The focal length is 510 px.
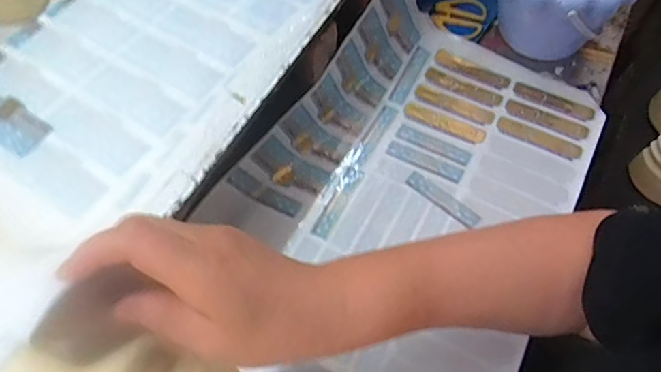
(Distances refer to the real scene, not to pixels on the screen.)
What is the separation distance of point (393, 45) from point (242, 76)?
0.212 meters

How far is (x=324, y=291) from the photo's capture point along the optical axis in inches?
11.69

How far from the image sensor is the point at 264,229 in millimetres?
508

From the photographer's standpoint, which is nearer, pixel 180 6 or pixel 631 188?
pixel 180 6

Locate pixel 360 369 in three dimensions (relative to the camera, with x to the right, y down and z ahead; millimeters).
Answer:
(27, 157, 438)

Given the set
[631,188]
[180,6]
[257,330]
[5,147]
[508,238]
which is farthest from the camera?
[631,188]

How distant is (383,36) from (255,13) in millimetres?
157

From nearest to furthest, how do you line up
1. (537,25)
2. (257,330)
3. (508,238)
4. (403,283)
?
(257,330), (403,283), (508,238), (537,25)

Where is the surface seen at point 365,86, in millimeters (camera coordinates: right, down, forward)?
(41, -112, 567)

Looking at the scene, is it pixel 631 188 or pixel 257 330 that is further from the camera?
pixel 631 188

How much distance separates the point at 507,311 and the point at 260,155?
11.45 inches

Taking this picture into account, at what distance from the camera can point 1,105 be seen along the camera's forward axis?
1.462 feet

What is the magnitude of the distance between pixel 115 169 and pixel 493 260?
28.8 centimetres

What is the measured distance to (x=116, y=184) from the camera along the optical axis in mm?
399

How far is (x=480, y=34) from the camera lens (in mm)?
607

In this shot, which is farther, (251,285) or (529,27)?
(529,27)

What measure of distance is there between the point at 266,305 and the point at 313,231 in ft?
0.740

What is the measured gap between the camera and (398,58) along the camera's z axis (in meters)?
0.586

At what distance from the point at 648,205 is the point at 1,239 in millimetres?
851

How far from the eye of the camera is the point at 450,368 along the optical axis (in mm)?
433

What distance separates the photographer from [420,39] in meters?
0.597

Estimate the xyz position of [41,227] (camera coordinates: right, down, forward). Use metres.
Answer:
(-0.206, 0.029, 0.386)

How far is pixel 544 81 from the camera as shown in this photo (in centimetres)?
57.4
